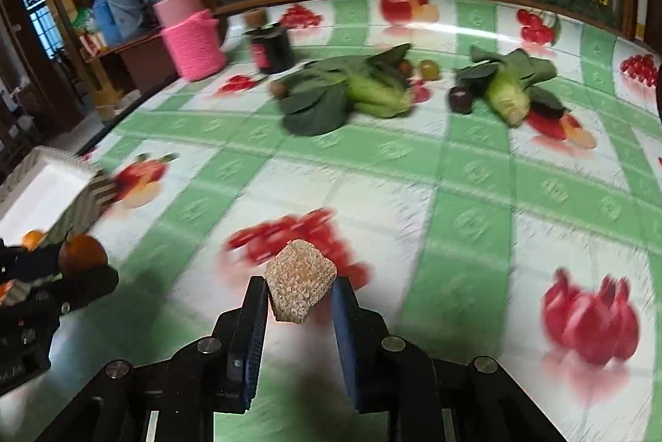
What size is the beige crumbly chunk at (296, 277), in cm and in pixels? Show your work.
Real size ≈ 3.0 cm
Endpoints: (272, 309), (318, 250)
Size in the image = √((318 - 272)² + (309 - 250)²) = 75 px
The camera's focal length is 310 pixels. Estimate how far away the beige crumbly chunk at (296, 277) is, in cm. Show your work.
Depth = focal length × real size / size in the image = 310 × 3.0 / 75 = 12.4 cm
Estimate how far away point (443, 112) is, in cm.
25.3
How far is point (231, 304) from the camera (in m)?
0.172
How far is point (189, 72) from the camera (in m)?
0.429
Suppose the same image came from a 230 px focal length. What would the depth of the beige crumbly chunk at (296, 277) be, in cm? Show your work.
Depth = focal length × real size / size in the image = 230 × 3.0 / 75 = 9.2 cm
